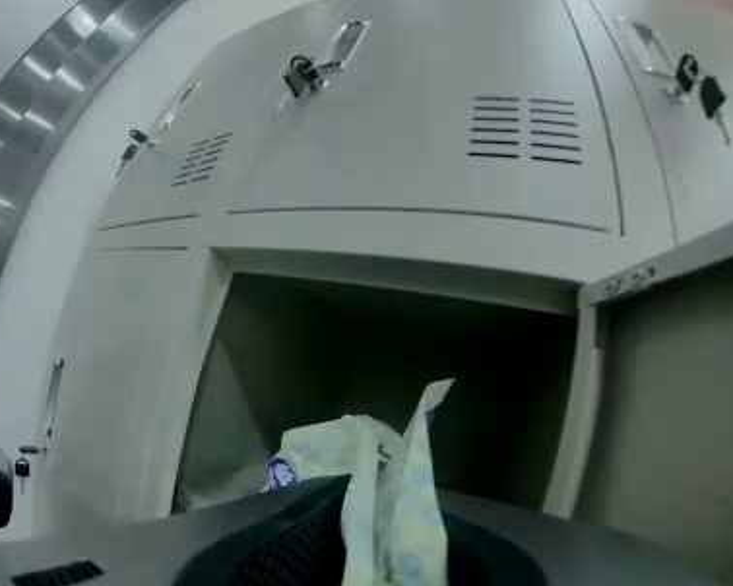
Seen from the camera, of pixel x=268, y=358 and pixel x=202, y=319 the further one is pixel x=268, y=358.
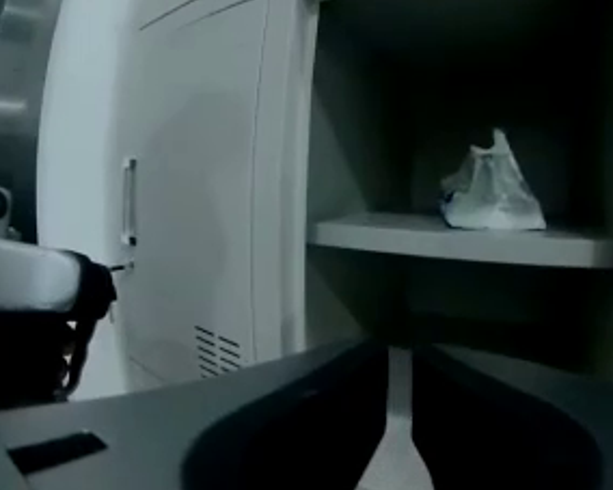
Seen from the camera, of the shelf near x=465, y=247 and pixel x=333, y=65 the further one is pixel x=333, y=65.
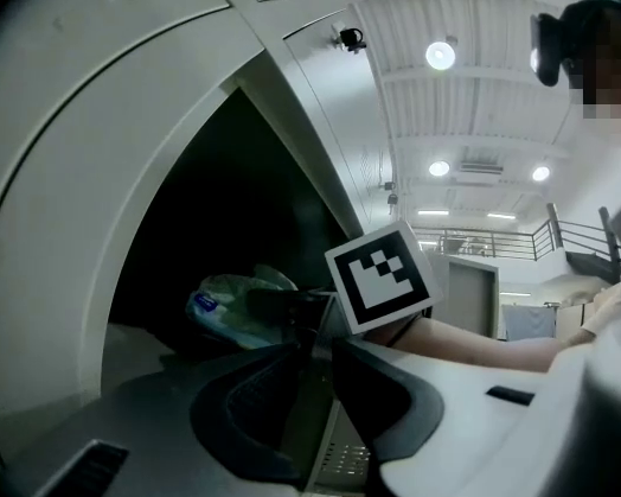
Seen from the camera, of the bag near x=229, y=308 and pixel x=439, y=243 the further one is pixel x=439, y=243.
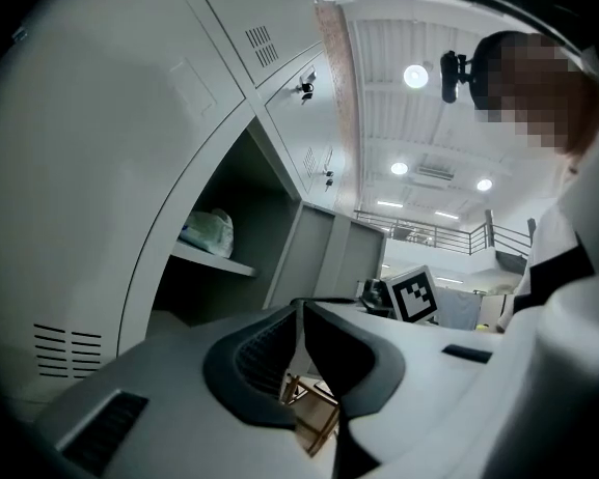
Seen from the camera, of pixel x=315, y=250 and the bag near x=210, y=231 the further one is pixel x=315, y=250.
